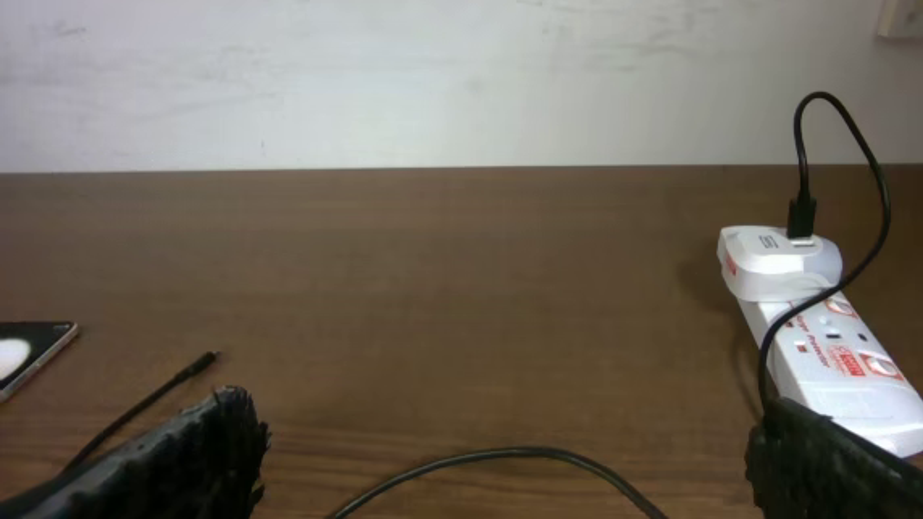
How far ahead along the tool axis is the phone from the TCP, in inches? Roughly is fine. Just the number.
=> 9
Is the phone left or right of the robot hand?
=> left
